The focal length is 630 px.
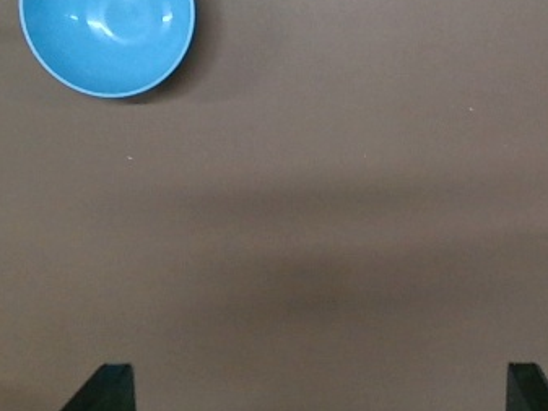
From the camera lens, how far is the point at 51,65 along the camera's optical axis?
0.514m

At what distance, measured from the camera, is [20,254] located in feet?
2.001

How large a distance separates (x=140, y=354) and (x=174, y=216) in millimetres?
137

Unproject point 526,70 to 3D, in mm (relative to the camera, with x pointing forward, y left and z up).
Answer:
(518, -219, 117)

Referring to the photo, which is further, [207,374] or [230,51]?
[207,374]

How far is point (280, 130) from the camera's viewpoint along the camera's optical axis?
555 millimetres

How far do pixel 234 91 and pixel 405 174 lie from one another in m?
0.167

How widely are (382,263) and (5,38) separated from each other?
384mm

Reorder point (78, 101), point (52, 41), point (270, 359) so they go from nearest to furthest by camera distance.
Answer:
point (52, 41), point (78, 101), point (270, 359)

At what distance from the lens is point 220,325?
606 millimetres

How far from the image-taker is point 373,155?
0.551 meters

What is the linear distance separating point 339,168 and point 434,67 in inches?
4.82

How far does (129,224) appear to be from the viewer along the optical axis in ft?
1.942

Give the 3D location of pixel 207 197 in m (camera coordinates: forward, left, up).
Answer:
(0.578, 0.058, 0.008)

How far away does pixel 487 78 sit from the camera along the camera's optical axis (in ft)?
1.717

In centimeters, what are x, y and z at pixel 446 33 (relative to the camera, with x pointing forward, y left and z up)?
(51.8, -14.8, 14.8)

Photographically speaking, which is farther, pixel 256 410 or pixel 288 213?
pixel 256 410

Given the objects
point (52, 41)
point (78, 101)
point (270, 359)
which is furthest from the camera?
point (270, 359)

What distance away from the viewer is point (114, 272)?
0.604m

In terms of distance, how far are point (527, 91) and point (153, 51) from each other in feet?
1.063

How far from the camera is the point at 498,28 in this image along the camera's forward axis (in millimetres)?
512

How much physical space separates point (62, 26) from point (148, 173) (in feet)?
0.464

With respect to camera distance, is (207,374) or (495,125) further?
(207,374)
